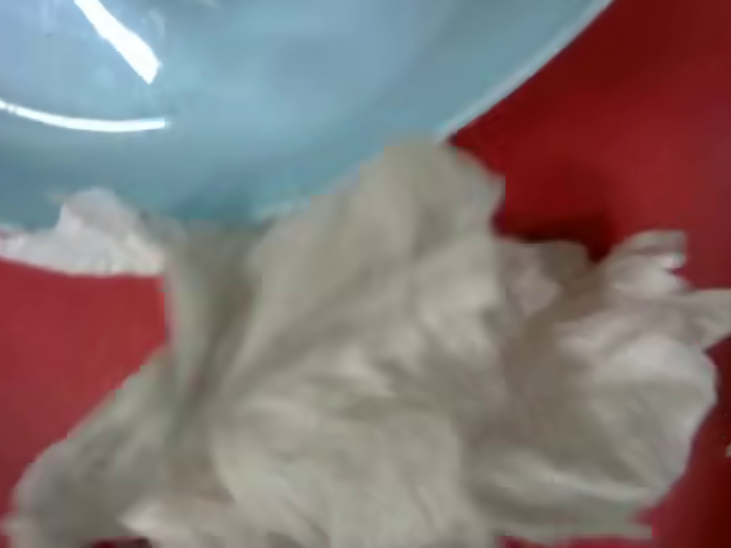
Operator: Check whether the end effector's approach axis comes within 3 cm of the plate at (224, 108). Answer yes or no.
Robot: No.
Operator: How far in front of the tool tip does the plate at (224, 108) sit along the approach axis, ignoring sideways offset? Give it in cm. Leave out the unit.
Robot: 1.7
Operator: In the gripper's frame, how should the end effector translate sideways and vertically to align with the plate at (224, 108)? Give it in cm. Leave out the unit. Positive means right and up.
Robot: [-2.2, 6.1]
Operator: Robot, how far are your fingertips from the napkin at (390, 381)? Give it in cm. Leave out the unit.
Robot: 3.9
